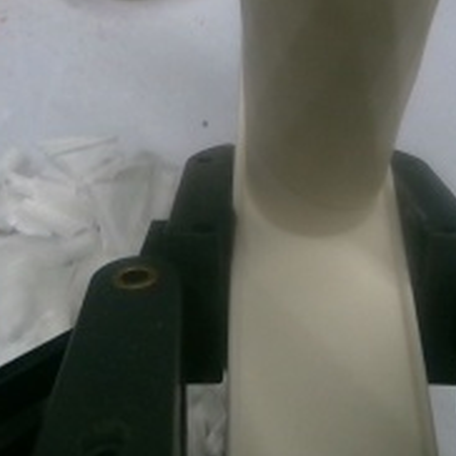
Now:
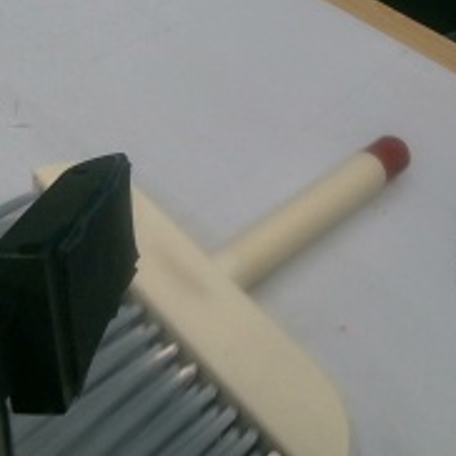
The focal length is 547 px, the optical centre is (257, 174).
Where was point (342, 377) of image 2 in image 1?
out of view
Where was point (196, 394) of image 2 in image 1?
out of view
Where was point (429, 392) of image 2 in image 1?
out of view
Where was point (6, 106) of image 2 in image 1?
hidden
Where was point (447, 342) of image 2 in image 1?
out of view
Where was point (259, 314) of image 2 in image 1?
out of view
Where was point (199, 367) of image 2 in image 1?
out of view
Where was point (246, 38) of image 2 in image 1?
out of view
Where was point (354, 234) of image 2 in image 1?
out of view
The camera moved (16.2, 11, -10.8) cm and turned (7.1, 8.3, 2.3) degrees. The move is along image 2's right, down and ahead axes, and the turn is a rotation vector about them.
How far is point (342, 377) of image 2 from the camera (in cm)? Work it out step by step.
Match in image 1: out of view, so can't triangulate
Depth by eye ≈ 21.2 cm
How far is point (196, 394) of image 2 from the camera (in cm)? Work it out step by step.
Match in image 1: out of view, so can't triangulate
Depth by eye ≈ 17.8 cm
